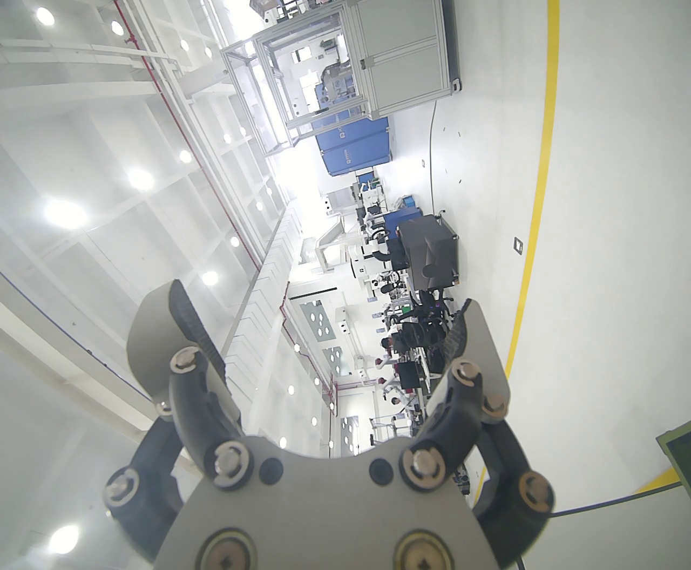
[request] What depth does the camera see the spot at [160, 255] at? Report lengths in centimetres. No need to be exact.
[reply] It's roughly 446 centimetres from the lens.
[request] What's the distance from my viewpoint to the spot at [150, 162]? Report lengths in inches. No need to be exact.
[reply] Close to 183 inches.
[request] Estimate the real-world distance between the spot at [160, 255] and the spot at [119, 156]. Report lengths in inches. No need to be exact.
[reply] Around 68 inches, point to point.
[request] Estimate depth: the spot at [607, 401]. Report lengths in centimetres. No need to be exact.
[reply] Around 118 centimetres.
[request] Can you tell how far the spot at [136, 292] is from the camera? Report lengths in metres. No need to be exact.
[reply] I'd estimate 4.03 metres.
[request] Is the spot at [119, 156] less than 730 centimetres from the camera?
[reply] Yes
